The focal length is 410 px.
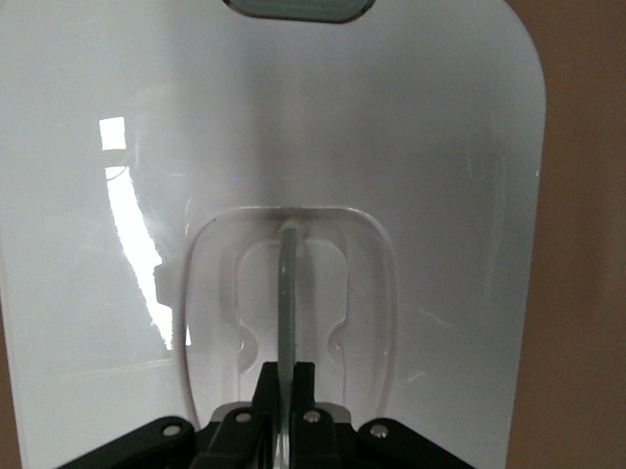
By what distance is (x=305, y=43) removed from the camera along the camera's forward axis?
0.206 meters

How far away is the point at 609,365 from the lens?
334 millimetres

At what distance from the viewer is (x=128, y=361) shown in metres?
0.226

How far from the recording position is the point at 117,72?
0.652 ft

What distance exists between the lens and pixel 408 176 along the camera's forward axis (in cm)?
22.9

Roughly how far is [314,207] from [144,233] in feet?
0.304

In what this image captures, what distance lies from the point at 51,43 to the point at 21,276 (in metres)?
0.117

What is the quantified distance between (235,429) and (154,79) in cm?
17.0

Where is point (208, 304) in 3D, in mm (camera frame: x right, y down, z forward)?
(-58, 39, 226)

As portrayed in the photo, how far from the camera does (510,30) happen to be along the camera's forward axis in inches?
8.80

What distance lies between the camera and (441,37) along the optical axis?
0.706 ft

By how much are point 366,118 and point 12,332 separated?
0.719 ft

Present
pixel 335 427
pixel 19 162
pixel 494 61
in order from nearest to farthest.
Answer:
pixel 335 427
pixel 19 162
pixel 494 61

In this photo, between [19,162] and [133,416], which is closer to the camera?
[19,162]

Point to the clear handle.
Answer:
[288, 292]

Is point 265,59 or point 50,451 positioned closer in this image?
point 265,59

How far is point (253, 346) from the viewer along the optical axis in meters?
0.228

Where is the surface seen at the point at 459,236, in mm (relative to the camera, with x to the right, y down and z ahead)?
(87, 1, 239)
